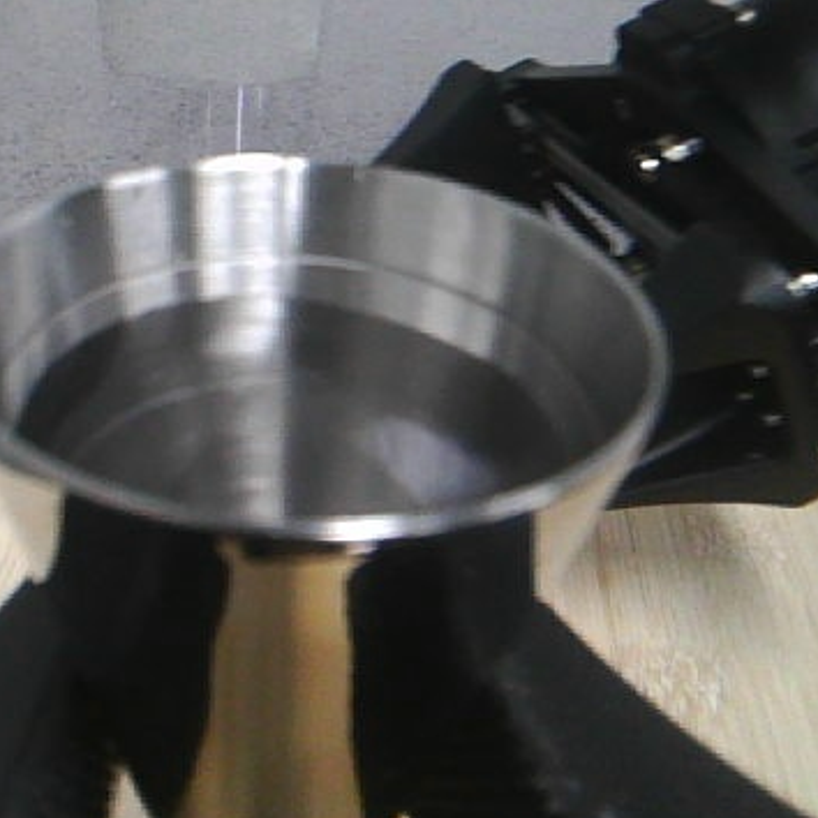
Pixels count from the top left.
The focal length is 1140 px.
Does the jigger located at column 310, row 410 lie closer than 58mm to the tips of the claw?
Yes.
